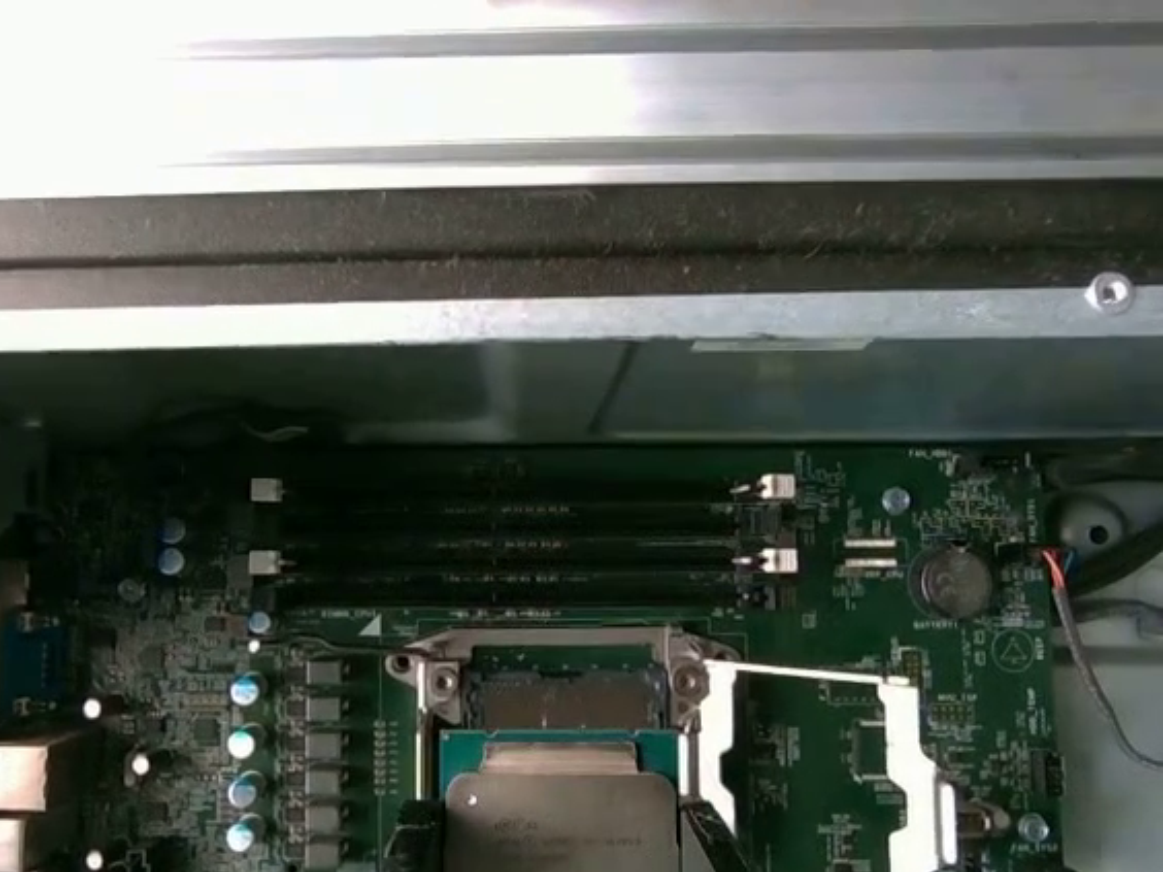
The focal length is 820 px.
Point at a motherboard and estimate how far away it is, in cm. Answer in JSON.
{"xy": [285, 629], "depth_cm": 24.2}
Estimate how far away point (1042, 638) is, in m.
0.237
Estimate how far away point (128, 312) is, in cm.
9.7
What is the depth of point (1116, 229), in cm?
9.3
